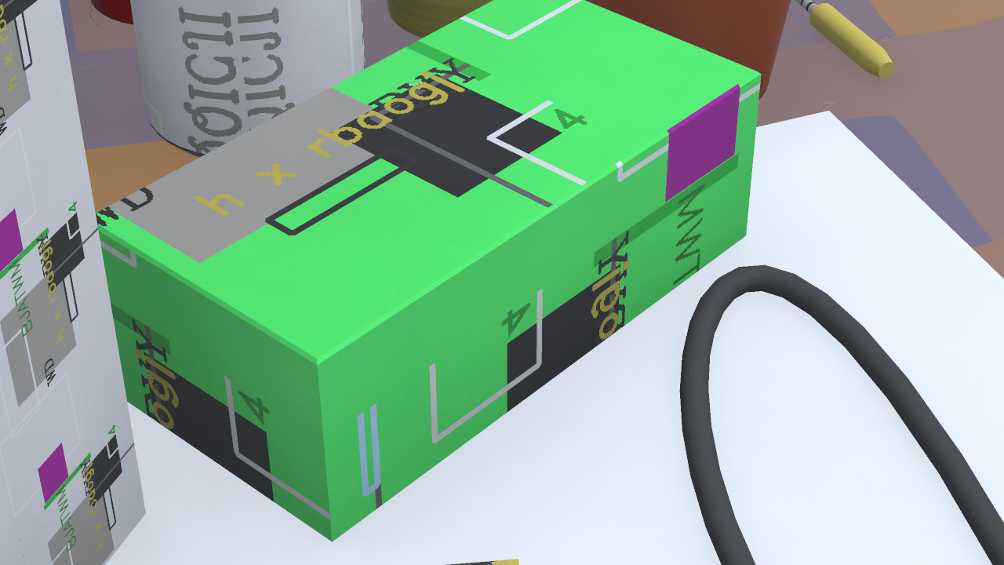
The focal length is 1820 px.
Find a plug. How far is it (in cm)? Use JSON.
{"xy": [849, 38], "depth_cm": 57.2}
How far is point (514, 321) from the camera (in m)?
0.422
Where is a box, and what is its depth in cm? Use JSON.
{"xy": [424, 246], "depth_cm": 40.3}
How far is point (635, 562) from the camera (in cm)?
39.8
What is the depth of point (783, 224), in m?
0.500
